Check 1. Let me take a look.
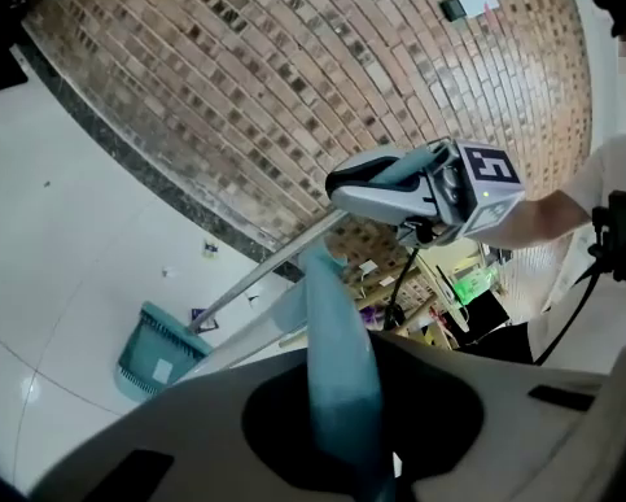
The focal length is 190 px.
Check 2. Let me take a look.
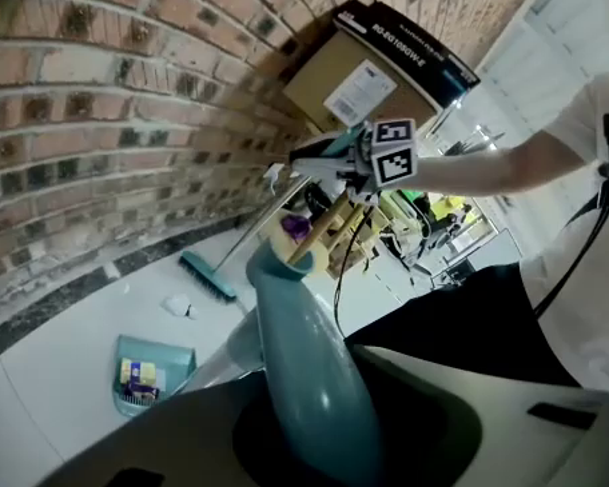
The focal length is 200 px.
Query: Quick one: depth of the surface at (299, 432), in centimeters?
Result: 6.3 cm
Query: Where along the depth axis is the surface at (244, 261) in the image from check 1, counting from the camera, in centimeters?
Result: 102.5 cm
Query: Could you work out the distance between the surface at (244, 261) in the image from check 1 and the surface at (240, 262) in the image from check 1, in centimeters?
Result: 2.8 cm
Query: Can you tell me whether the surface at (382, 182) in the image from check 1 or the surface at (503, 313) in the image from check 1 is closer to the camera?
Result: the surface at (382, 182) in the image from check 1
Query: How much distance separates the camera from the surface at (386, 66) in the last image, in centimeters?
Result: 34.9 cm
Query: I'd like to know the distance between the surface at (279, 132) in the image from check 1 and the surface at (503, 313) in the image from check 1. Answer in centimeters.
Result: 231.4 cm
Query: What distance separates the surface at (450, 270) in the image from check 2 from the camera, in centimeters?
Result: 312.5 cm
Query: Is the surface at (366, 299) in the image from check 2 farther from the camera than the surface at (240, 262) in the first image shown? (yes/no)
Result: yes
